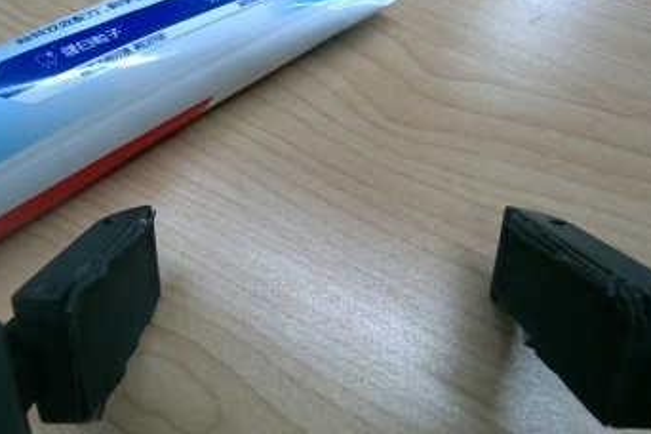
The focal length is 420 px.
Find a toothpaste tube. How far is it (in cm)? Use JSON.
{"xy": [29, 118], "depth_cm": 9.4}
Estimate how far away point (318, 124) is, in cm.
12.8
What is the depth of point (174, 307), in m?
0.102
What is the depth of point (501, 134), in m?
0.126
